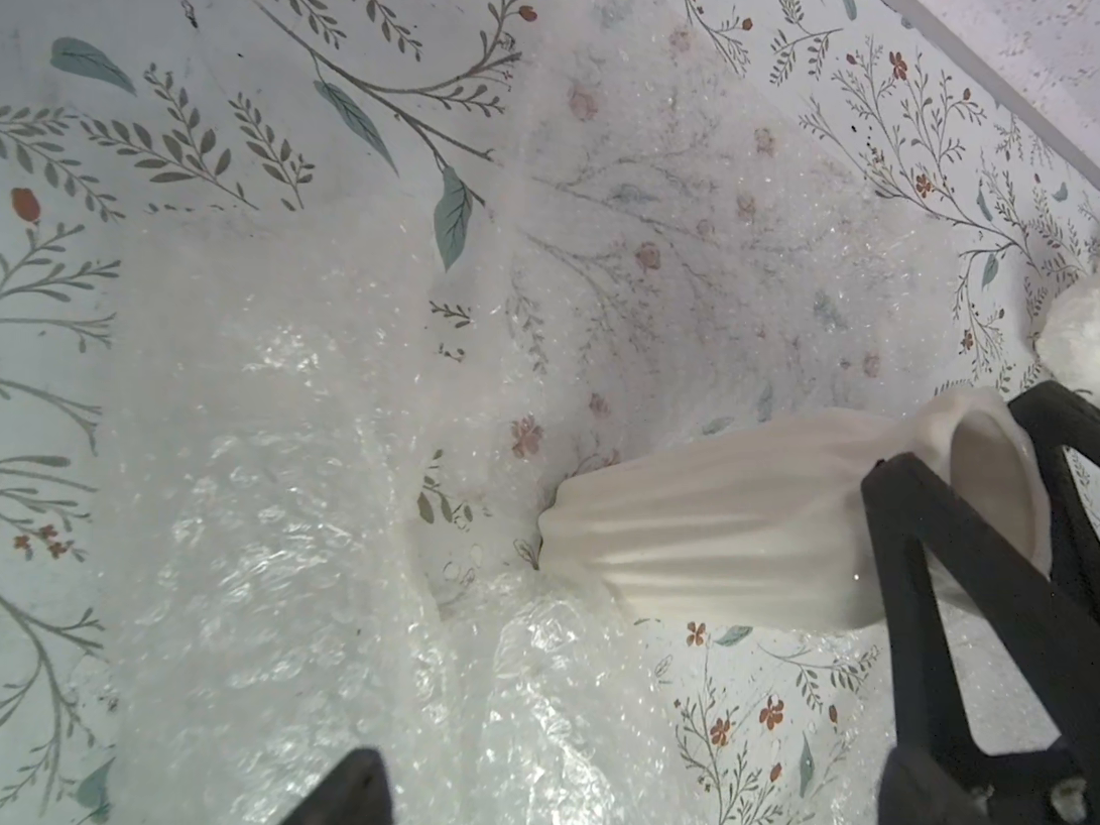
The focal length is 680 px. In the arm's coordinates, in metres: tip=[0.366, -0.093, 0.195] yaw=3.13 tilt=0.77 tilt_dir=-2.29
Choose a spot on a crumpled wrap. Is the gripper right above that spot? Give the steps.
Crumpled wrap: at (352, 479)
Going straight down, the gripper lands at: (418, 618)
Gap right in the picture ≈ -0.020 m
Gap up in the picture ≈ 0.039 m
Picture right, in the arm's axes = (cos(yaw), sin(yaw)) = (cos(3.13), sin(3.13)) = (-1.000, 0.012)
Picture up, in the arm's axes = (-sin(yaw), cos(yaw)) = (-0.012, -1.000)
Move = gap right × picture right + gap up × picture up = -0.020 × (-1.000, 0.012) + 0.039 × (-0.012, -1.000) = (0.020, -0.039) m
New position = tip + move = (0.366, -0.093) + (0.020, -0.039) = (0.386, -0.132) m
Length of the move = √(0.020² + (-0.039)²) = 0.044 m
Lined up (within 0.02 m)? 0.044 ≥ 0.02, so no
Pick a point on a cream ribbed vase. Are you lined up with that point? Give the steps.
Cream ribbed vase: at (719, 534)
Going straight down, the gripper lands at: (418, 618)
Gap right in the picture ≈ 0.073 m
Gap up in the picture ≈ 0.023 m
Picture right, in the arm's axes = (cos(yaw), sin(yaw)) = (cos(3.13), sin(3.13)) = (-1.000, 0.012)
Picture up, in the arm's axes = (-sin(yaw), cos(yaw)) = (-0.012, -1.000)
Move = gap right × picture right + gap up × picture up = 0.073 × (-1.000, 0.012) + 0.023 × (-0.012, -1.000) = (-0.073, -0.022) m
New position = tip + move = (0.366, -0.093) + (-0.073, -0.022) = (0.293, -0.115) m
Length of the move = √((-0.073)² + (-0.022)²) = 0.076 m
Lined up (within 0.02 m)? 0.076 ≥ 0.02, so no
